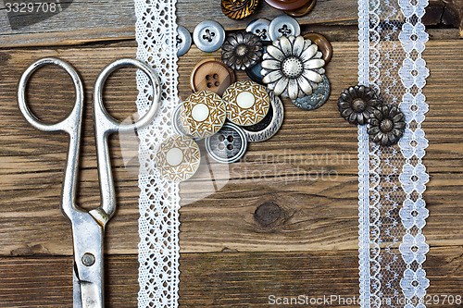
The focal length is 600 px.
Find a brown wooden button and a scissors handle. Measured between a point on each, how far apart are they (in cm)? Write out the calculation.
Brown wooden button: pixel (211, 76), depth ≈ 33.0 cm
Scissors handle: pixel (115, 127), depth ≈ 32.1 cm
Gap across the image ≈ 5.8 cm
Depth gap = 33.0 − 32.1 = 0.9 cm
Straight-line distance = √(gap across the image² + depth gap²) = √(5.8² + 0.9²) = 5.9 cm
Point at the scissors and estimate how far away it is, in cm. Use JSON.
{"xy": [106, 209], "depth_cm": 32.2}
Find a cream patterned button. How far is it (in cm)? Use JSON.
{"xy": [246, 103], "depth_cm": 31.8}
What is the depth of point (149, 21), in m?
0.329
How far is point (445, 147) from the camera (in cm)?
33.2
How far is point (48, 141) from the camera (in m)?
0.332
